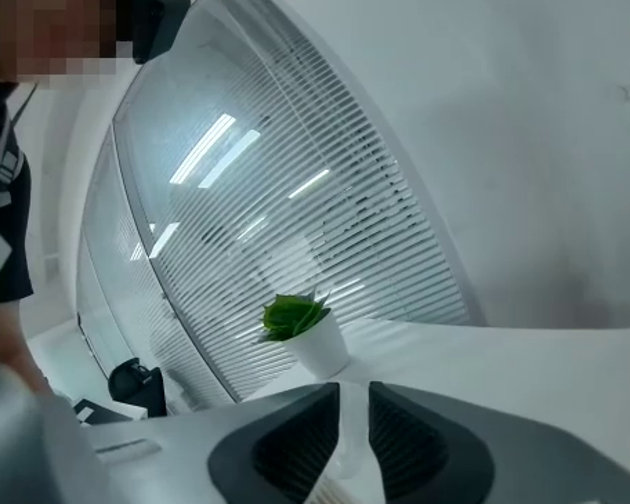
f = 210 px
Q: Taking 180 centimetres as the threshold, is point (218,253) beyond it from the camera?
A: Nope.
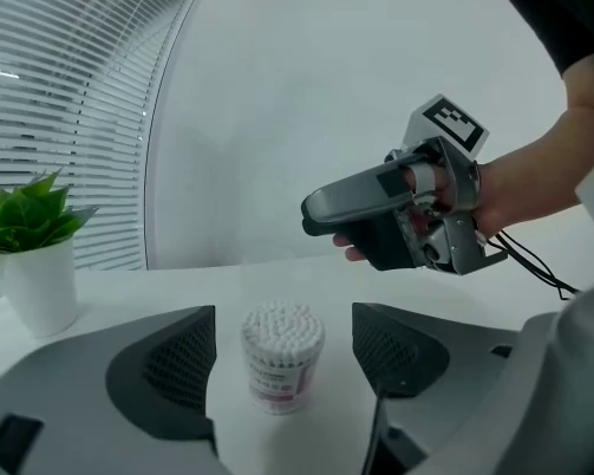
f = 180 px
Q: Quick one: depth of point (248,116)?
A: 52.4 centimetres.
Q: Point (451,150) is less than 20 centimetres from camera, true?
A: Yep.
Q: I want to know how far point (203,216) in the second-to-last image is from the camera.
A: 75.0 centimetres.
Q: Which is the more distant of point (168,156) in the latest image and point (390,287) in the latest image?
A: Point (168,156) in the latest image.
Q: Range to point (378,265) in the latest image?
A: 17.1 centimetres.
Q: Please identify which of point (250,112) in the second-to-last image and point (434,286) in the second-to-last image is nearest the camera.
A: Point (434,286) in the second-to-last image.
